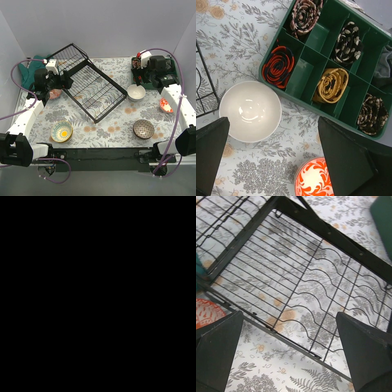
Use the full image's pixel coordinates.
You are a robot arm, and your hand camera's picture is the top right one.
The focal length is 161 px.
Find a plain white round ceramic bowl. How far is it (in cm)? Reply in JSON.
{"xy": [250, 111], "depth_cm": 36.5}
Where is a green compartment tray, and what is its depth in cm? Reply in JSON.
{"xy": [301, 77], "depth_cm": 39.6}
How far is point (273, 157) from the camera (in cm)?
37.4
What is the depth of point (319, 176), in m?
0.378
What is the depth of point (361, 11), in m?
0.460
